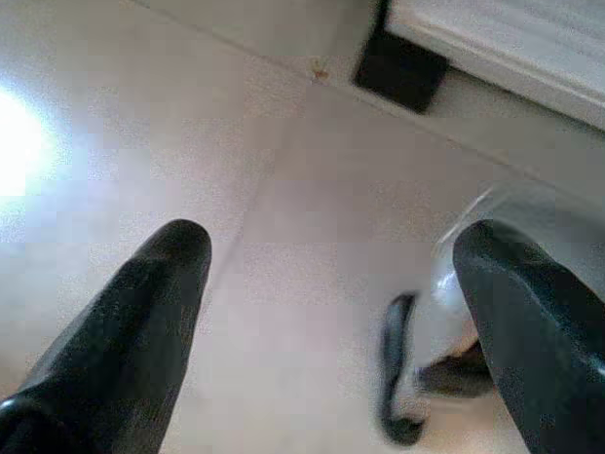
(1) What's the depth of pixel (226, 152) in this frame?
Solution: 23.6 in.
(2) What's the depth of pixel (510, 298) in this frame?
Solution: 2.9 in.
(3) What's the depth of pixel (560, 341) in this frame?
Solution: 2.4 in.
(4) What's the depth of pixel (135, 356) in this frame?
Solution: 2.4 in.
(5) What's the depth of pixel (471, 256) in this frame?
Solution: 3.7 in.
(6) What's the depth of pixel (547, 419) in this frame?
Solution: 2.6 in.
